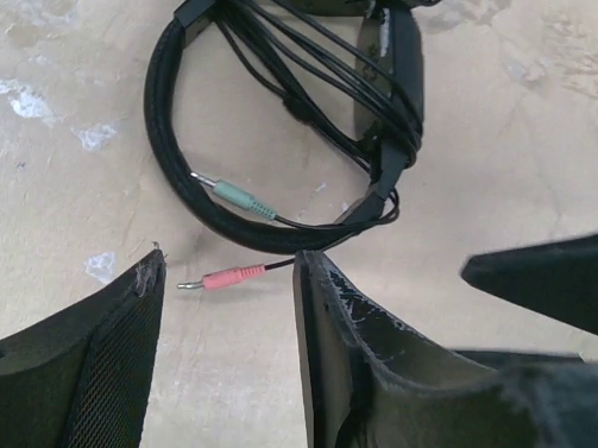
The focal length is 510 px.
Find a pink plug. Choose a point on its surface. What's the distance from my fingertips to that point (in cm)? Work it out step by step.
Where the fingertips would meet: pixel (241, 262), depth ≈ 14.8 cm
Pink plug: pixel (224, 278), depth ≈ 29.0 cm
Forward = object depth − fingertip depth = 29.0 − 14.8 = 14.2 cm
Right of the fingertips ≈ -1.7 cm
Down from the fingertips ≈ 3.3 cm
Distance = √(forward² + right² + down²) = √(14.2² + (-1.7)² + 3.3²) = 14.7 cm
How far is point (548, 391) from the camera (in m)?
0.035
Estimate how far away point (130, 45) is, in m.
0.281
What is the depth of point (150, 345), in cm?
12.5
